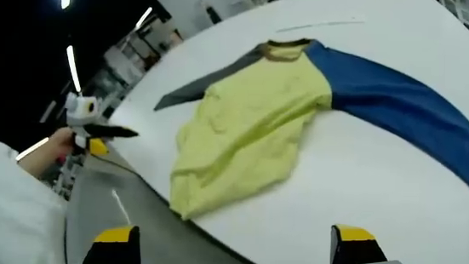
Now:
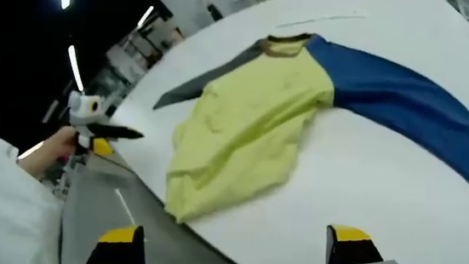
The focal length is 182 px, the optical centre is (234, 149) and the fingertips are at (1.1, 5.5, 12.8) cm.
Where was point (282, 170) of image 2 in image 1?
[283, 169]
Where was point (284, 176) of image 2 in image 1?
[286, 174]
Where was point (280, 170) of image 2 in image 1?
[282, 169]
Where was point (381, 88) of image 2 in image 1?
[376, 92]
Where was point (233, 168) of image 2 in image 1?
[237, 166]
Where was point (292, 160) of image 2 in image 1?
[293, 159]
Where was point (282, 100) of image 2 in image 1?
[282, 102]
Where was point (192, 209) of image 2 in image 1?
[197, 206]
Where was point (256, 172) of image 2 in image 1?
[259, 170]
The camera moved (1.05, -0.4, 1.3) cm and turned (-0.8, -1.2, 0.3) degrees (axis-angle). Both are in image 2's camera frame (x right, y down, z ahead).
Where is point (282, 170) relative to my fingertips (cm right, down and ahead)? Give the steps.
Same point in image 1: (283, 169)
Lens distortion: small
Without the rotation = (283, 169) rotated by (0.8, 1.2, -0.3) degrees = (287, 166)
Disparity in x = 287 − 282 = 5 px, too small to triangulate
Estimated depth ≈ 19.2 cm
Right of the camera ≈ 5.3 cm
Down from the camera ≈ 2.4 cm
Offset = (right, down, depth) − fingertips = (5.3, 2.4, 19.2) − (1.1, 5.5, 12.8) = (4.2, -3.1, 6.4) cm
If I closed now, would that point be between the fingertips? no
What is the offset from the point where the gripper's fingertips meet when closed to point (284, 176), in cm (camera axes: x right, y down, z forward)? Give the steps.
Same point in image 1: (286, 174)
Lens distortion: small
Without the rotation = (286, 174) rotated by (0.8, 1.2, -0.3) degrees = (290, 171)
Disparity in x = 290 − 284 = 6 px, too small to triangulate
Estimated depth ≈ 19.1 cm
Right of the camera ≈ 5.5 cm
Down from the camera ≈ 3.0 cm
Offset = (right, down, depth) − fingertips = (5.5, 3.0, 19.1) − (1.1, 5.5, 12.8) = (4.4, -2.5, 6.3) cm
If I closed now, would that point be between the fingertips? no
